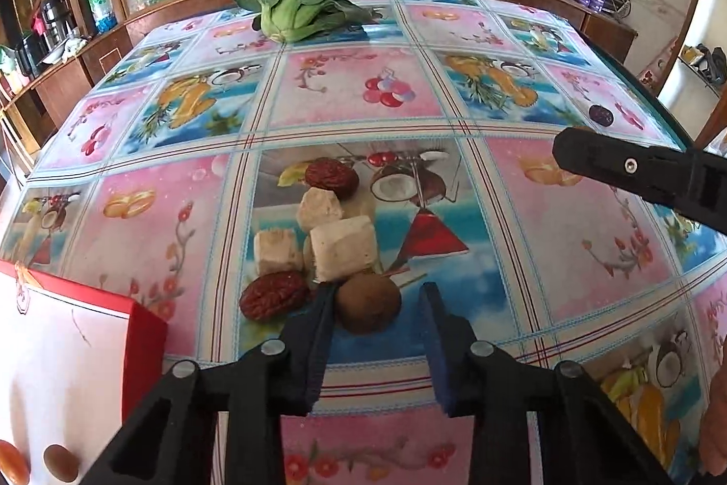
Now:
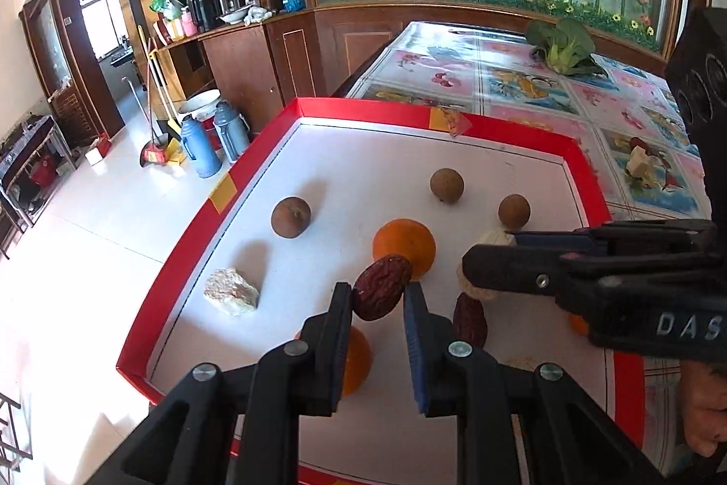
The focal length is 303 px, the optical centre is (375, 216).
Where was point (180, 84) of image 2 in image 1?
[32, 134]
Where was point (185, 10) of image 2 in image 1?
[16, 61]
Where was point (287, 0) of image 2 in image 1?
[98, 21]
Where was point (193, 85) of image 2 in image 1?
[44, 130]
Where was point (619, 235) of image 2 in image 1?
moved
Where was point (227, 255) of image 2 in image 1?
out of view
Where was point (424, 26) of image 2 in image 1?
[160, 32]
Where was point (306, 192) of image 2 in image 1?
out of view
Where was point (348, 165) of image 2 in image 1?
out of view
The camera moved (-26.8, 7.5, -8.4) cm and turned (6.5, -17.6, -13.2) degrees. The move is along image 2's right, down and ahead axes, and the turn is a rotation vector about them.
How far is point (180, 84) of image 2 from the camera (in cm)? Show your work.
In image 1: (32, 134)
Lens distortion: too large to triangulate
Depth ~ 143.9 cm
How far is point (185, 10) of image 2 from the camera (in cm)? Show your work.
In image 1: (16, 61)
Lens distortion: too large to triangulate
Depth ~ 102.7 cm
